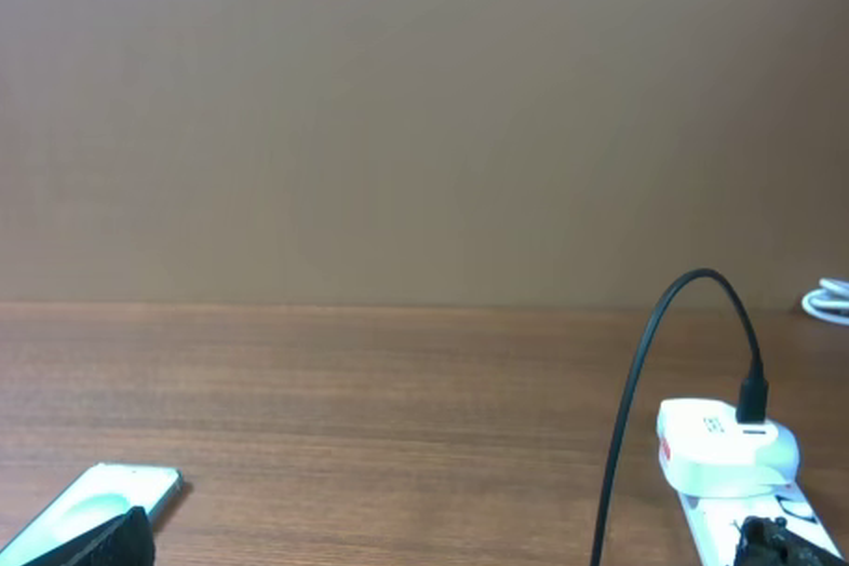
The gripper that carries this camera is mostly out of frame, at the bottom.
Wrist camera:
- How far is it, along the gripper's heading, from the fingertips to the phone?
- 0.228 m
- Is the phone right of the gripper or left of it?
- left
